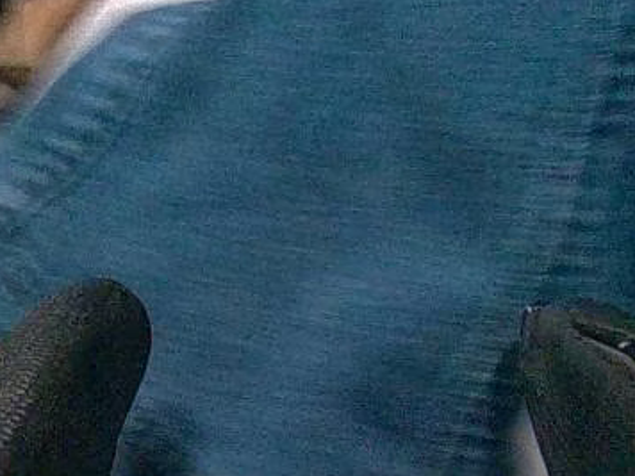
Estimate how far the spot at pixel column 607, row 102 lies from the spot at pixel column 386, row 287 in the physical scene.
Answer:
4.2 cm.
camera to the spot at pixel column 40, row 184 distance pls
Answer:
17.4 cm.
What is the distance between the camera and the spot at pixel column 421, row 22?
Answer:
12.2 cm.
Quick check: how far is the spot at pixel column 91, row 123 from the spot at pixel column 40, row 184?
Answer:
1.9 cm.
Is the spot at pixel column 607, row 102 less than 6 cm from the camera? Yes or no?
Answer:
No.
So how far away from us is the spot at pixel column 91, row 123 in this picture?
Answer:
17.4 cm.
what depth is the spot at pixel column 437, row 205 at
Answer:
11.5 cm.
